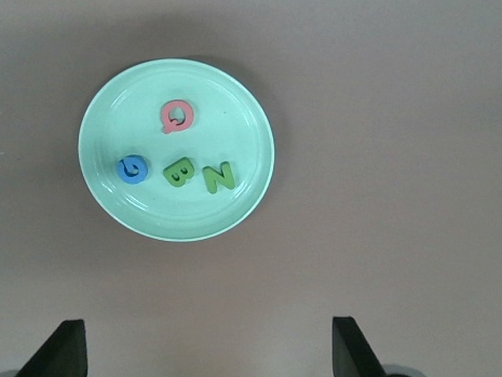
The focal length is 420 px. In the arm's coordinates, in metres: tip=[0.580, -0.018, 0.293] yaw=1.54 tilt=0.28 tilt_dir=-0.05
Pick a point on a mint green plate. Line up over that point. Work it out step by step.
Mint green plate: at (122, 125)
Spot straight below the gripper: (224, 122)
Gap right in the picture ≈ -0.105 m
Gap up in the picture ≈ -0.001 m
Picture right, in the arm's axes = (cos(yaw), sin(yaw)) = (cos(1.54), sin(1.54)) = (0.031, 1.000)
Picture up, in the arm's axes = (-sin(yaw), cos(yaw)) = (-1.000, 0.031)
Move = gap right * picture right + gap up * picture up = -0.105 * (0.031, 1.000) + (-0.001) * (-1.000, 0.031) = (-0.002, -0.105) m
Target = tip + move = (0.580, -0.018) + (-0.002, -0.105) = (0.578, -0.123) m
Length of the move = sqrt((-0.002)^2 + (-0.105)^2) = 0.105 m
Lined up before the move (within 0.02 m)? 0.105 >= 0.02, so no
